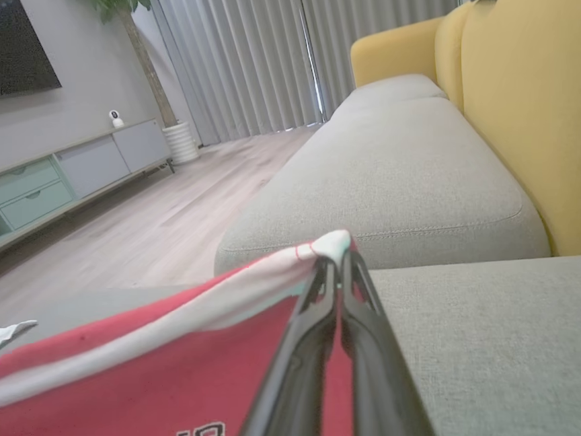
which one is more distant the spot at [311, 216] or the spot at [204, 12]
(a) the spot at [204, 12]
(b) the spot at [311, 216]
a
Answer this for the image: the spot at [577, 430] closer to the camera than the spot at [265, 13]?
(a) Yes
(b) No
a
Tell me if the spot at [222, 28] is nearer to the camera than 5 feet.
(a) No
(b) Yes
a
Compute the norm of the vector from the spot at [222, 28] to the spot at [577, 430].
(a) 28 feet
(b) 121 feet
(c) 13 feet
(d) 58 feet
c
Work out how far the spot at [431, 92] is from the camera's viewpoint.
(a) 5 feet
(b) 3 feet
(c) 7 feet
a
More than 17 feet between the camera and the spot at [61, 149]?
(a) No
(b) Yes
a
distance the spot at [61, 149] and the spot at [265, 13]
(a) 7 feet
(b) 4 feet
a
